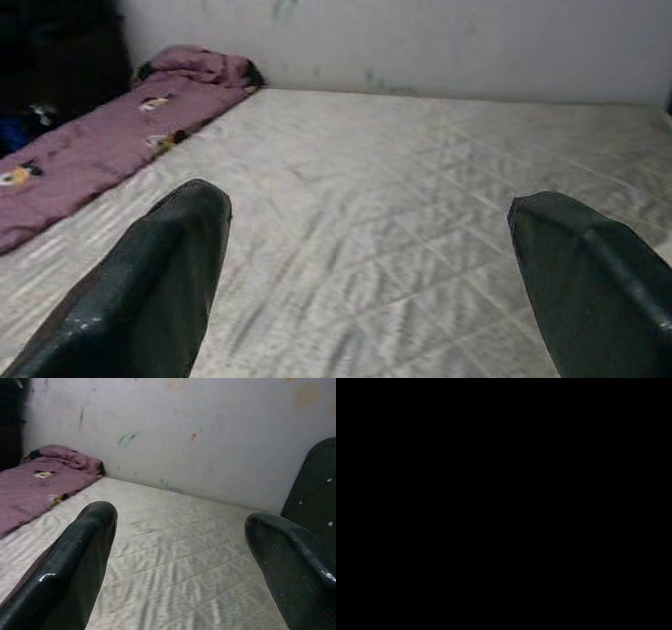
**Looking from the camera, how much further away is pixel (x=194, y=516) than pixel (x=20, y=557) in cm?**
52.4 centimeters

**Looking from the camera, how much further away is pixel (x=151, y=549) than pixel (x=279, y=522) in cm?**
75.3 centimeters

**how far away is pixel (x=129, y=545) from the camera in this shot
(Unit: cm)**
83.3 centimeters

